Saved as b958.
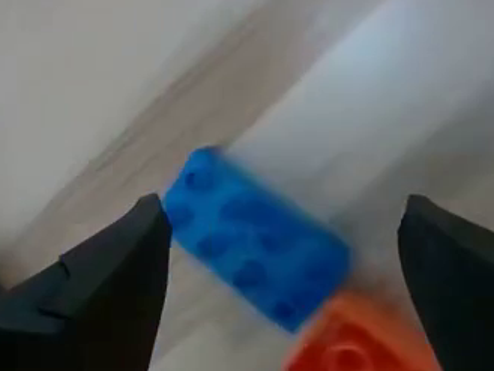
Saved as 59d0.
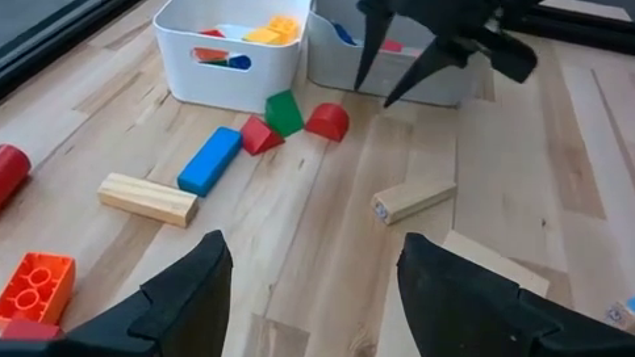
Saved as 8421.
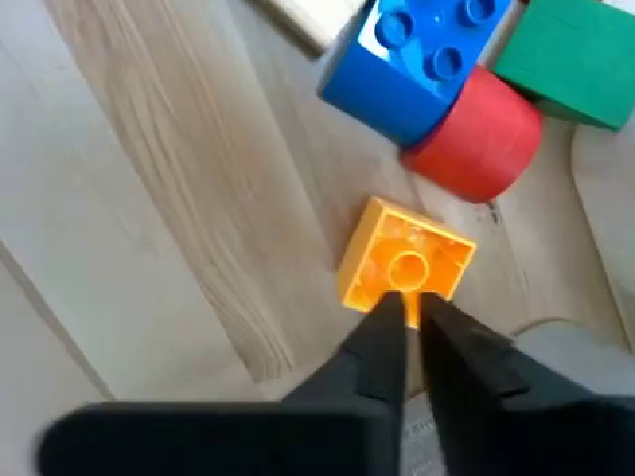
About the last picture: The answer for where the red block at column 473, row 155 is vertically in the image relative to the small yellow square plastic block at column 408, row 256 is up.
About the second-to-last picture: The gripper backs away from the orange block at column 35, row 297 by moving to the right.
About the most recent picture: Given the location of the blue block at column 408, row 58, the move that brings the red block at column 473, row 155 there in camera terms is 2.0 cm left, 2.3 cm up and 1.3 cm back.
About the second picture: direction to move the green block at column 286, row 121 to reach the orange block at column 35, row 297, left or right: left
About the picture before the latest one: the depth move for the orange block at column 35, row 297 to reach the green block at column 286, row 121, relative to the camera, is farther
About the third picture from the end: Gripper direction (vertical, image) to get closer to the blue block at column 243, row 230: down.
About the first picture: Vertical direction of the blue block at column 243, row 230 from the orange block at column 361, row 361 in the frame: up
